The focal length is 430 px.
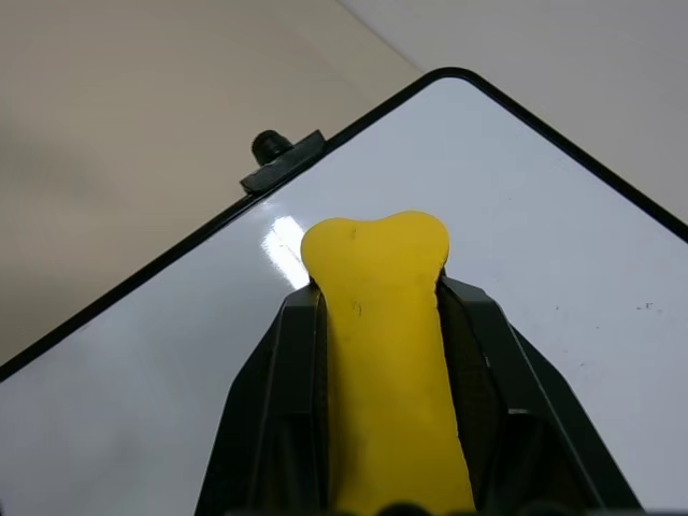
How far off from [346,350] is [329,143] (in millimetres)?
77

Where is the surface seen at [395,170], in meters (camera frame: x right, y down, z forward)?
(0.018, -0.027, 0.134)

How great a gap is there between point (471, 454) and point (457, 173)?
0.277 feet

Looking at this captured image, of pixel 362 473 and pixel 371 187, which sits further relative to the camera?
pixel 371 187

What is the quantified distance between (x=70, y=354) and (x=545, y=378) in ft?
0.378

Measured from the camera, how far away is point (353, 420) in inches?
3.20

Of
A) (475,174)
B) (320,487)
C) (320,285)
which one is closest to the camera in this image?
(320,487)

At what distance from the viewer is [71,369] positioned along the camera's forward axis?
11.2 cm

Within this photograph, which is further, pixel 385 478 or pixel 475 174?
pixel 475 174

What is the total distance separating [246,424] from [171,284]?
0.069 meters

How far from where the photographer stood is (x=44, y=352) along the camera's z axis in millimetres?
114

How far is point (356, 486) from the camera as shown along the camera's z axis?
77 mm

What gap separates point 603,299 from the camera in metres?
0.112

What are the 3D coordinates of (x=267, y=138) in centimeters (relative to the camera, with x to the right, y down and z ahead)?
(-2.4, -3.9, 14.0)

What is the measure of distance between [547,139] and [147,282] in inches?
5.10

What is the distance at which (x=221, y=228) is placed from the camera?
5.00 inches

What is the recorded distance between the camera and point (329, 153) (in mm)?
138

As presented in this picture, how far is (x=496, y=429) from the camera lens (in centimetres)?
6.4

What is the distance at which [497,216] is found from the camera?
12.3cm

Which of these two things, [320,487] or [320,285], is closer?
[320,487]

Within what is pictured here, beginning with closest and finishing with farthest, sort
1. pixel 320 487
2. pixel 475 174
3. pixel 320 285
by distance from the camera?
pixel 320 487, pixel 320 285, pixel 475 174

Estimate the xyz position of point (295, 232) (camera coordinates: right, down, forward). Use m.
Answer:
(-0.013, -0.007, 0.127)
